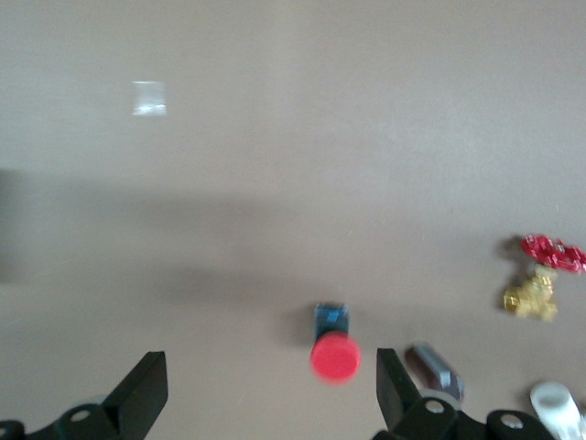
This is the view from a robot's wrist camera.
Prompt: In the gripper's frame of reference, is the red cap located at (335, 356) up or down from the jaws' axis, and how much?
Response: down: 2in

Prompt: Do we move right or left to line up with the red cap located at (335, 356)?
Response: right

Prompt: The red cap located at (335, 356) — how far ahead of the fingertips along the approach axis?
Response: roughly 4in

